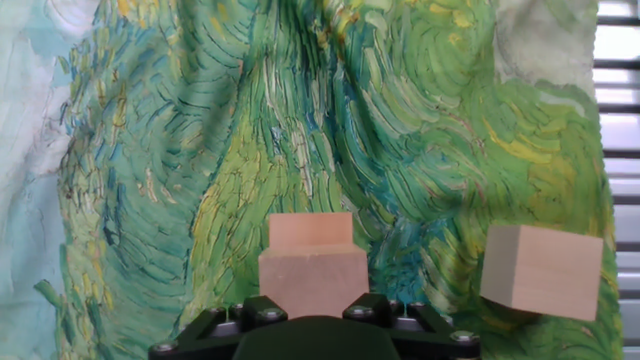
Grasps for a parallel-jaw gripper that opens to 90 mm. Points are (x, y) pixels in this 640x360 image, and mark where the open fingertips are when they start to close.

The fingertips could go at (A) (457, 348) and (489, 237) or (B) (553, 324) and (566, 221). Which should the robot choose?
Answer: B

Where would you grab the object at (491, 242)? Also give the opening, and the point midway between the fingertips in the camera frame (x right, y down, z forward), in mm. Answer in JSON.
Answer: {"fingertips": [[531, 316], [541, 220]], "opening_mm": 73, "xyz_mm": [163, 71, 346]}

